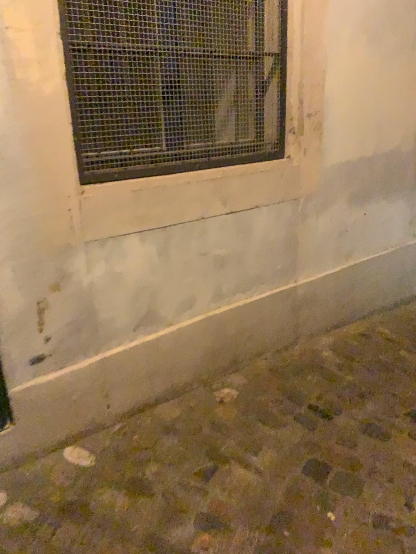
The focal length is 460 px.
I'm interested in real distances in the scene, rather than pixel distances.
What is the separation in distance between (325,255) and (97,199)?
135 cm

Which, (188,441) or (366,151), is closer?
(188,441)

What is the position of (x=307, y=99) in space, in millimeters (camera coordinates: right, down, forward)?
(463, -790, 2129)

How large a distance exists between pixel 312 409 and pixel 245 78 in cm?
146

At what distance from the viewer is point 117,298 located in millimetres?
1711

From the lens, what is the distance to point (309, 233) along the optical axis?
2346 millimetres

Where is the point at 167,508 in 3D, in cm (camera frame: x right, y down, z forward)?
(-13, 76, 148)

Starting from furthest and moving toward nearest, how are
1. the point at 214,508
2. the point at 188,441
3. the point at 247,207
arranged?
the point at 247,207 > the point at 188,441 > the point at 214,508

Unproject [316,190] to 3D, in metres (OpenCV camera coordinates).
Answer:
(0.54, -0.40, 2.30)

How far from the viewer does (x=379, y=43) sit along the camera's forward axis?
234cm

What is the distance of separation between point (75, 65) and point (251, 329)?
52.8 inches

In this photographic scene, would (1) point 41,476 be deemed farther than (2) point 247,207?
No

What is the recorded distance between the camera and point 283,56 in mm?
2035

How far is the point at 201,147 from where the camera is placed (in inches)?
76.1

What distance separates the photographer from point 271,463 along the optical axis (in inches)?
65.6

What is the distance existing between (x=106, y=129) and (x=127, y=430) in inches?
44.5

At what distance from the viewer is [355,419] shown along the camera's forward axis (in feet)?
6.21

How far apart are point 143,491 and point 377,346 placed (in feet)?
5.00

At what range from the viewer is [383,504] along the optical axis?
1477mm

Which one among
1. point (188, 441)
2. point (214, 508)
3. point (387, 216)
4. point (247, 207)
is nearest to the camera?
point (214, 508)

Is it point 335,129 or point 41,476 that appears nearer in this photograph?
point 41,476

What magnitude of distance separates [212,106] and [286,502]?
151 centimetres

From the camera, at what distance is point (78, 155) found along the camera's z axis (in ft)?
5.15
